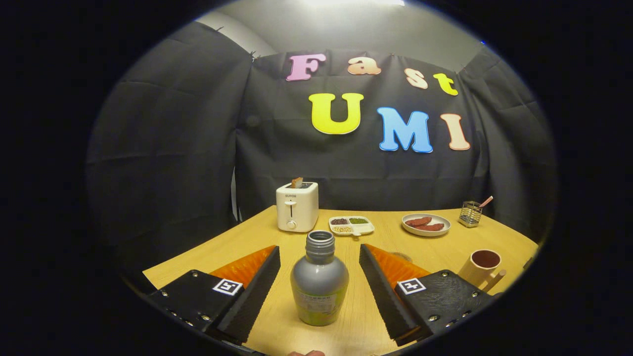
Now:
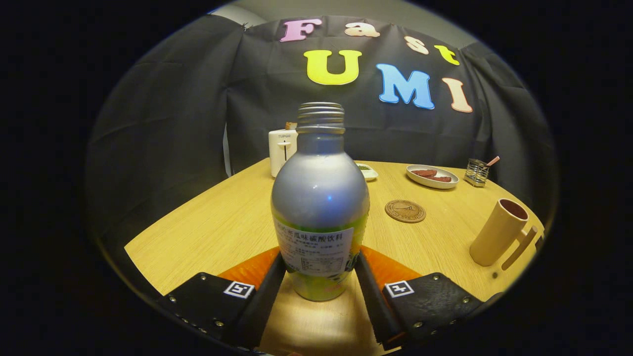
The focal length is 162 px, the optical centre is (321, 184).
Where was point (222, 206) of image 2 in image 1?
[234, 255]
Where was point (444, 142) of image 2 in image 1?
[442, 183]
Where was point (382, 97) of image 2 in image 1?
[382, 145]
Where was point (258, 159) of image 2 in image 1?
[264, 207]
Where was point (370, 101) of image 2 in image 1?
[371, 150]
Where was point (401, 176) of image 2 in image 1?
[396, 227]
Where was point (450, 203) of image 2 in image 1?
[438, 250]
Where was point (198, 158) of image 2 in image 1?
[207, 198]
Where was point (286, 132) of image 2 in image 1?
[292, 192]
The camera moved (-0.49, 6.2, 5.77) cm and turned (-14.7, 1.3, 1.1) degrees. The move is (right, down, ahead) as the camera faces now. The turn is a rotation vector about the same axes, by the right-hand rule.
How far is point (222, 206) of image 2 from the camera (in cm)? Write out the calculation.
Match in image 1: (234, 255)
Lens distortion: too large to triangulate
Depth by eye ~ 29.8 cm
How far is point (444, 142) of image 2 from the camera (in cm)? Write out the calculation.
Match in image 1: (442, 183)
Lens distortion: too large to triangulate
Depth by eye ~ 72.0 cm
